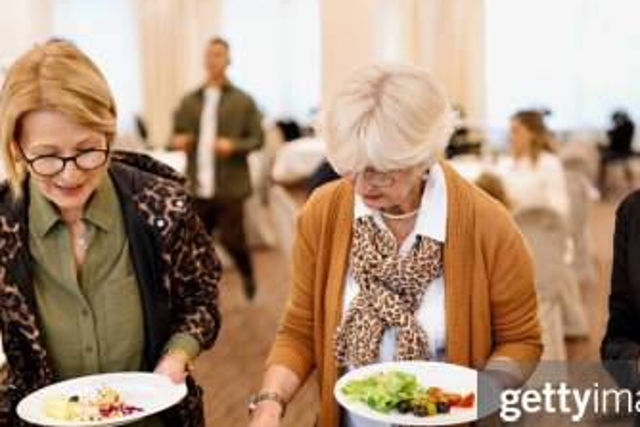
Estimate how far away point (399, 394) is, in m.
1.89
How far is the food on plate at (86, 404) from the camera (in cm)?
190.8
